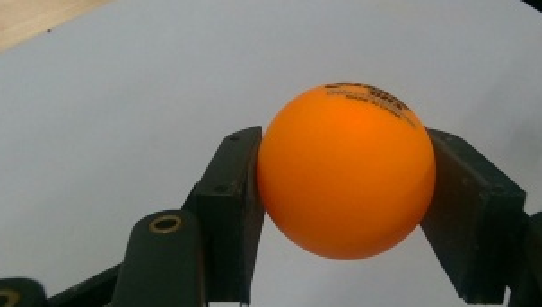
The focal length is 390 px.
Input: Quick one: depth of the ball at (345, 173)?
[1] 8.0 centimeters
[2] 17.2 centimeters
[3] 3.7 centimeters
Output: [1] 8.0 centimeters
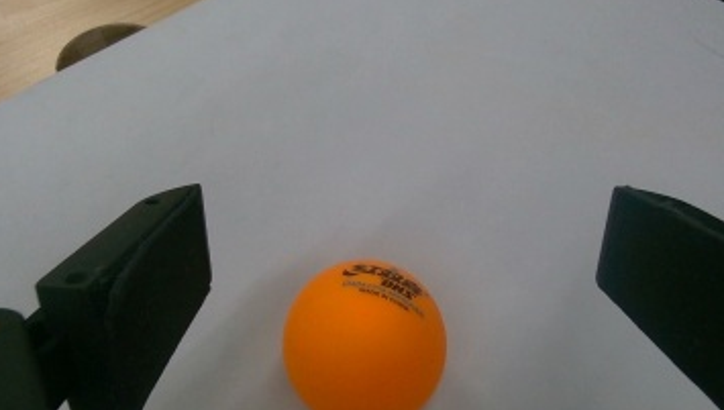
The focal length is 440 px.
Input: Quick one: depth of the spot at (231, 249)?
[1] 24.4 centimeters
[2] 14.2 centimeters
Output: [2] 14.2 centimeters
